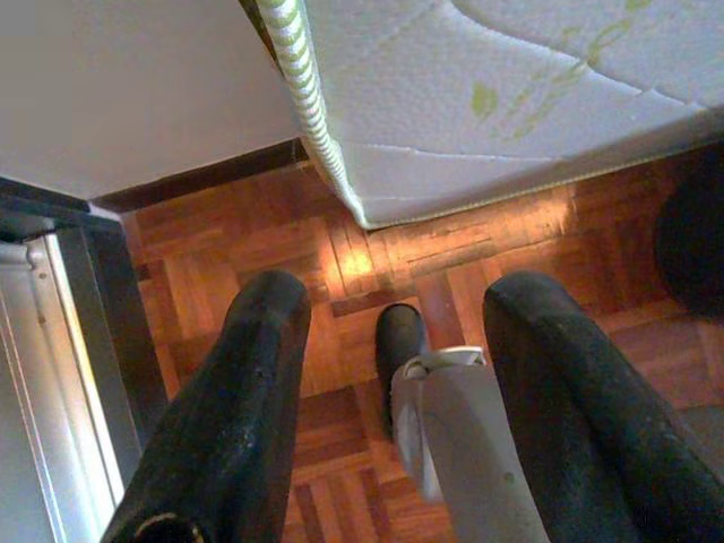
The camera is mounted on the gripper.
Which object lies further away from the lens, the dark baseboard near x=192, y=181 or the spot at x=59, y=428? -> dark baseboard near x=192, y=181
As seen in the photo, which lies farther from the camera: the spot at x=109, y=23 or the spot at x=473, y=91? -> spot at x=109, y=23
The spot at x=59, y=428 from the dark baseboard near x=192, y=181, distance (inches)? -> 13.8
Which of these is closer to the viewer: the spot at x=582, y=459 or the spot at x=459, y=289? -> spot at x=582, y=459
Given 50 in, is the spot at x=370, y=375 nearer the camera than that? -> Yes
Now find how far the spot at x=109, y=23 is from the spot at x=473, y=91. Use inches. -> 9.5
